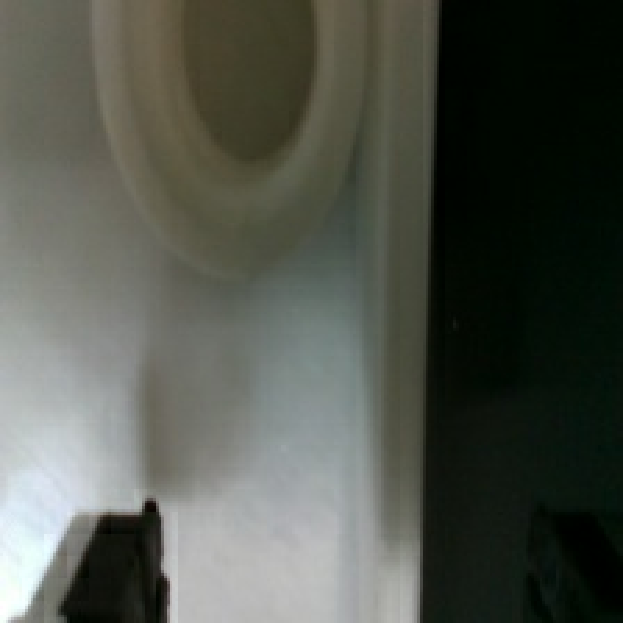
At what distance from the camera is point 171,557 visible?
3.99 inches

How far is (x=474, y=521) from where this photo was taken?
4.20 inches

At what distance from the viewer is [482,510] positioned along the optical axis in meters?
0.106

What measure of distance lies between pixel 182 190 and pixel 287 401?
34 mm

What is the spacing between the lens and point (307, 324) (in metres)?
0.093

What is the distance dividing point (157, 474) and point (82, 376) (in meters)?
0.019

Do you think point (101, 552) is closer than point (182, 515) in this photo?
Yes

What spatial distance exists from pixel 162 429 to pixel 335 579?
0.148 ft

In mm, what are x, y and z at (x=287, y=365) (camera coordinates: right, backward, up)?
(-6, -95, -7)

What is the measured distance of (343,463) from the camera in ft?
0.329

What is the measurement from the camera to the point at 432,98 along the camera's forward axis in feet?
0.286

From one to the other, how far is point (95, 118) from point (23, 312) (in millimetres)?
28

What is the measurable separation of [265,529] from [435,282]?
0.050 m

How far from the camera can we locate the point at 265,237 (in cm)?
8.4

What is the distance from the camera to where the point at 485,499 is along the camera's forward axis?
106 mm

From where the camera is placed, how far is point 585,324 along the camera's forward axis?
9.9 cm

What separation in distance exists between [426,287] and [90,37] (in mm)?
71

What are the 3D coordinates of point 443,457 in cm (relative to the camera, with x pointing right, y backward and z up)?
(3.0, -10.3, -2.0)

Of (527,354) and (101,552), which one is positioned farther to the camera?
(527,354)

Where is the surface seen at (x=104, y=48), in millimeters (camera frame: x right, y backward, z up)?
(-37, -78, 26)

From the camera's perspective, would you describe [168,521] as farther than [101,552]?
Yes
